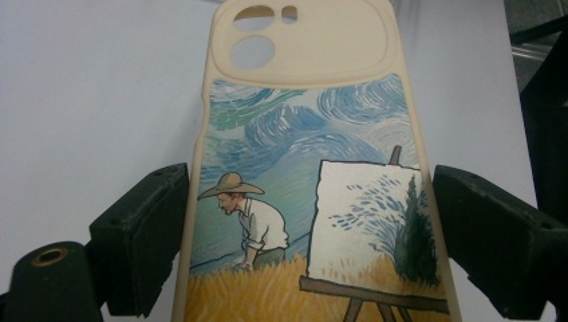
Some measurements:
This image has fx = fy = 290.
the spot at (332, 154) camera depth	87 millimetres
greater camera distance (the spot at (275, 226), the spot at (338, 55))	the spot at (338, 55)
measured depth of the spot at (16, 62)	247 millimetres
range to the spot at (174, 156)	213 millimetres
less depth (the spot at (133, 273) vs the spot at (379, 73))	the spot at (133, 273)
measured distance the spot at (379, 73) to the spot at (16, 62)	305 millimetres
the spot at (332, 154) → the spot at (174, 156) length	158 millimetres
